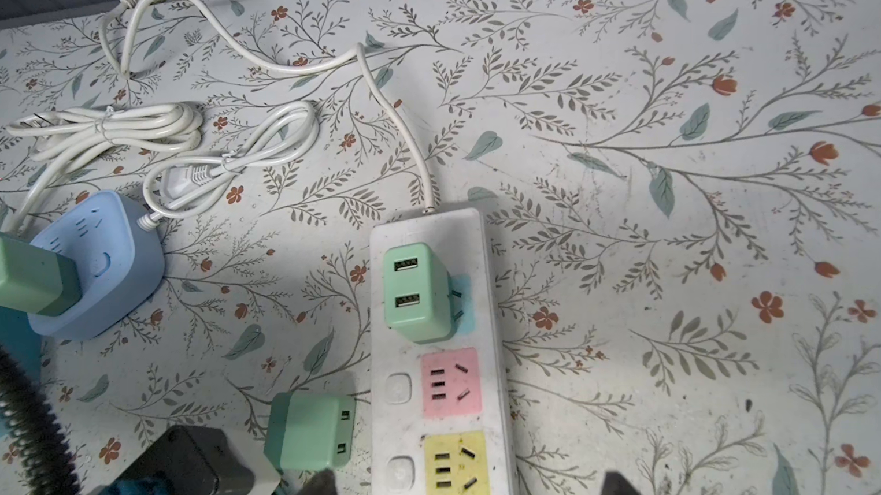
Operator: If every pixel's y were replaced by height minus y, which side would the green plug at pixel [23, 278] land on, right or left?
(A) left (B) right
Robot: (A) left
Operator: To open up the sideways distance to the green plug, should the arm shift right or left as seen by the wrist camera?
(A) right (B) left
Robot: (A) right
